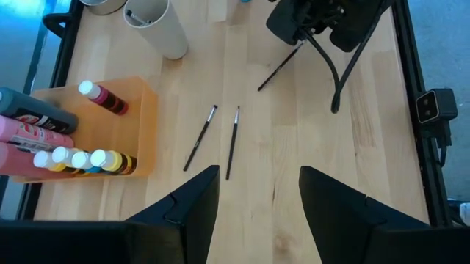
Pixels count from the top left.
Tell me the along-axis distance from the gripper's tips to the red paint bottle at x=95, y=92. Answer: 0.322 m
how much left or right till im lined up with the red paint bottle at x=95, y=92 Answer: left by 0.262 m
